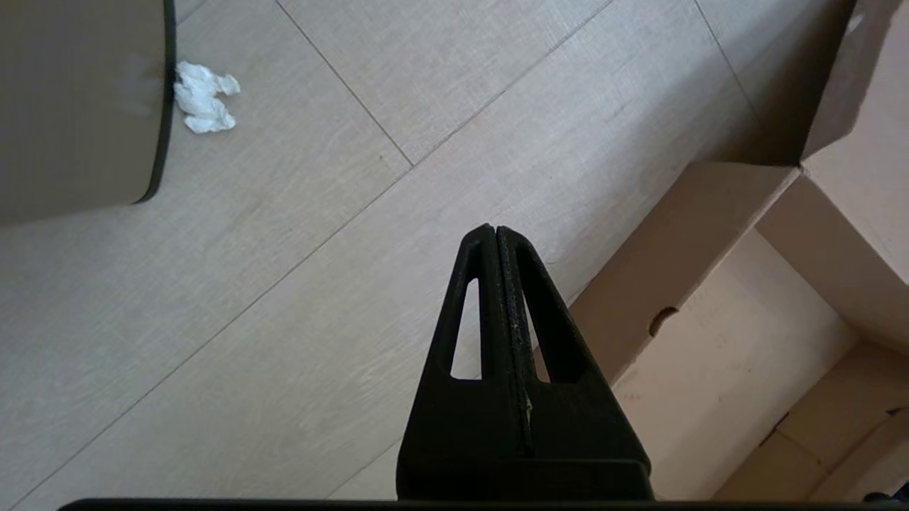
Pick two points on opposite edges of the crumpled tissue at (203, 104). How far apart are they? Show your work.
Physical size ≈ 5.6 cm
Edge pixels: (200, 133), (209, 69)
Size in the image = sqrt((209 - 200)^2 + (133 - 69)^2) = 65 px
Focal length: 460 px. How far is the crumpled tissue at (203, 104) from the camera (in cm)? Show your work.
Depth = focal length * physical size / size in the image = 460 * 5.6 / 65 = 39.6 cm
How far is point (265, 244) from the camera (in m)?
0.448
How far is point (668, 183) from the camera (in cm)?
48.8
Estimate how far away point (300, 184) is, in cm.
43.8
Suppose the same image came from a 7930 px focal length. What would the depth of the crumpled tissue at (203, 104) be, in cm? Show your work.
Depth = focal length * physical size / size in the image = 7930 * 5.6 / 65 = 683.2 cm
